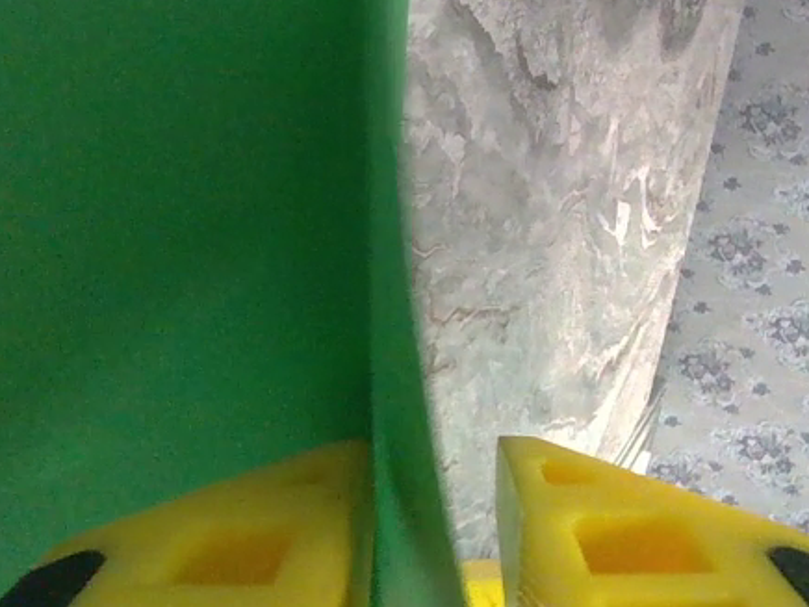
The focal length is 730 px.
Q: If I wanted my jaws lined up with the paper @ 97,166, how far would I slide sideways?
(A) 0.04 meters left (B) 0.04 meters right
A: A
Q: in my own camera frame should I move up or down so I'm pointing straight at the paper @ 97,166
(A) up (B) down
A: A
